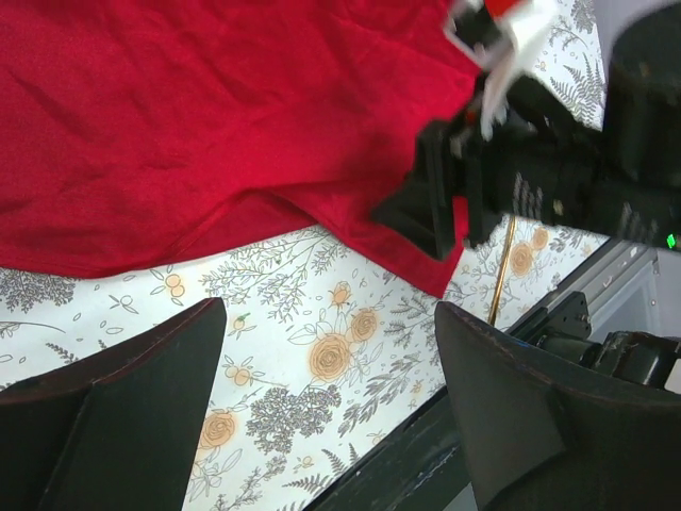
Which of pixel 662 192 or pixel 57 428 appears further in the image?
pixel 662 192

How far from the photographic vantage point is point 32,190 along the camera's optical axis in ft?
0.789

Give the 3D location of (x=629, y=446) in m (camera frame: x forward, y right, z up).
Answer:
(0.053, 0.038, -0.024)

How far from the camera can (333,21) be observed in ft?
1.068

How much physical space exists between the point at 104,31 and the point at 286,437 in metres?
0.316

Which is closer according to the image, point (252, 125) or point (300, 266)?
point (252, 125)

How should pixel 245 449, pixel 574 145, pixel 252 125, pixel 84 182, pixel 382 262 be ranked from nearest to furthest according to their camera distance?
1. pixel 574 145
2. pixel 84 182
3. pixel 252 125
4. pixel 245 449
5. pixel 382 262

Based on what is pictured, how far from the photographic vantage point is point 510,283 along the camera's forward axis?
1.537 feet

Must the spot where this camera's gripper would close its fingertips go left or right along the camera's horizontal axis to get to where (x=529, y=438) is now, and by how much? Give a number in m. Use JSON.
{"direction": "right", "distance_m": 0.039}

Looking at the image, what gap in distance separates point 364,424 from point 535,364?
12.77 inches

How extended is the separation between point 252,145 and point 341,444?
0.875ft

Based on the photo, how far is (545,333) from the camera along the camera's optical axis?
500 mm

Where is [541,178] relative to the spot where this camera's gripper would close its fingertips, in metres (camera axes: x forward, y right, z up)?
(0.087, 0.121, 0.064)

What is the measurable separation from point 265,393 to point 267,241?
0.120 meters

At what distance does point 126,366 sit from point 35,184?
0.701 ft

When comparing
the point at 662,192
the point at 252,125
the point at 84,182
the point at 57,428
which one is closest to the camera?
the point at 57,428

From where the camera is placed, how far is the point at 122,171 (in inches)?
10.36

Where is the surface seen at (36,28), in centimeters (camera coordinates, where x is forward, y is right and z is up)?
(23.3, -16.7, 13.1)

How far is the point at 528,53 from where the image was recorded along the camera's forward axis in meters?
0.209

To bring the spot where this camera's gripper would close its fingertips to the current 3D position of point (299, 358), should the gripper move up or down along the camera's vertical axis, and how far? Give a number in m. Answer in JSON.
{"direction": "down", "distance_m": 0.063}

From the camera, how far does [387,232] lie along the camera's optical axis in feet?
1.214

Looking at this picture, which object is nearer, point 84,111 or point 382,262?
point 84,111

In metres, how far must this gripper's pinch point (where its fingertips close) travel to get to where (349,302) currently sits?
0.213

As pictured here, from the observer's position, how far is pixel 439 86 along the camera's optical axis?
0.386m

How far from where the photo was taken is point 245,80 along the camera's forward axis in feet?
0.971

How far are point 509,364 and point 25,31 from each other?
0.294 m

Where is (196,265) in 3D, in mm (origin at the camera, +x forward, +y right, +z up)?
(293, -95, -4)
